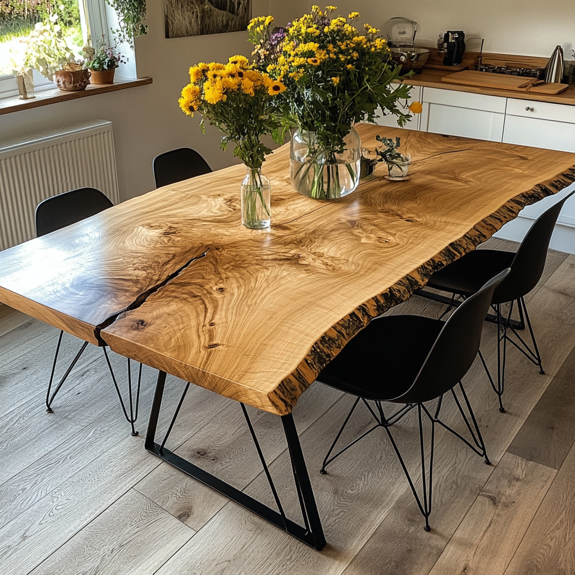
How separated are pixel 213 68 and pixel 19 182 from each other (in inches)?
72.9

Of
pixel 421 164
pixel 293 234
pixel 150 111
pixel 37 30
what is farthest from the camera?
pixel 150 111

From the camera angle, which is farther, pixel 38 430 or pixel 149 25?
pixel 149 25

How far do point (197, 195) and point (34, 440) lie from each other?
3.57 feet

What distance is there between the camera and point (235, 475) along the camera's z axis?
222 cm

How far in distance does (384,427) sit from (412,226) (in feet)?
2.34

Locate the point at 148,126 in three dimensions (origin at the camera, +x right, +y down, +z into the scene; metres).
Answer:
(-0.88, -1.02, 4.12)

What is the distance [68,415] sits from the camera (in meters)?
2.52

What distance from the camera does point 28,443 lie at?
93.3 inches

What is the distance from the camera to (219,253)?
2.01 metres

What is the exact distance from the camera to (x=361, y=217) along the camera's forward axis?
229cm

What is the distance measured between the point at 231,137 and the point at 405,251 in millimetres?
636

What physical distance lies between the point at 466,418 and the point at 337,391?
1.71 feet

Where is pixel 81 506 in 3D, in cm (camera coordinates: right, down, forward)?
(-66, 71, 209)

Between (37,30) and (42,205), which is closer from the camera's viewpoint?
(42,205)

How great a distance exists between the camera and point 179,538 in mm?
1979

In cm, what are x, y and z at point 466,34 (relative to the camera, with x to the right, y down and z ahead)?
(121, -171, 440)

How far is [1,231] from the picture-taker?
130 inches

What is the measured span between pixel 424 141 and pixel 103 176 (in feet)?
6.03

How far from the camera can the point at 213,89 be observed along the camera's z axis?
5.92 feet

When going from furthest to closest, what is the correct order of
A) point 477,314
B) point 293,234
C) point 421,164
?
point 421,164 → point 293,234 → point 477,314

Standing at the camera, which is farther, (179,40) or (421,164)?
(179,40)

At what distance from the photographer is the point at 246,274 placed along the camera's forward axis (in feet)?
6.14
